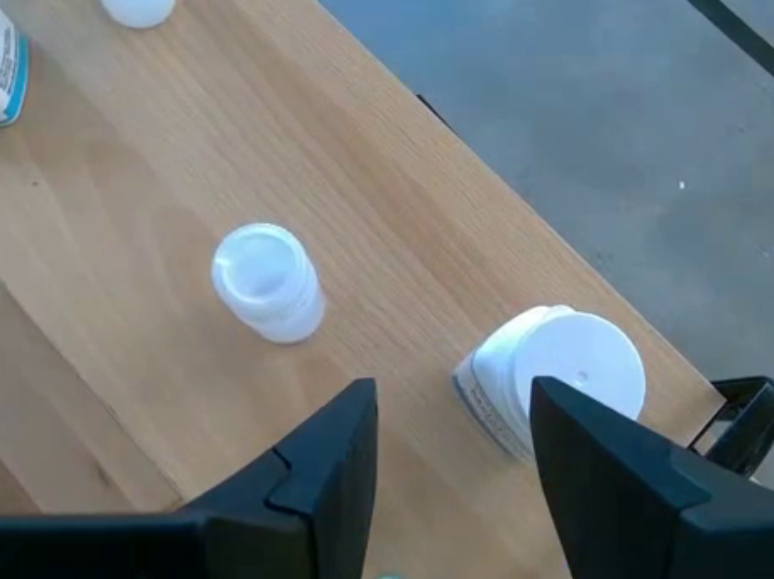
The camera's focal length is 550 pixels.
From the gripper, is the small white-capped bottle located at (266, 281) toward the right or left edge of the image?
left
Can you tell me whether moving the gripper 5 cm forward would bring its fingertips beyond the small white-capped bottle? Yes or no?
no
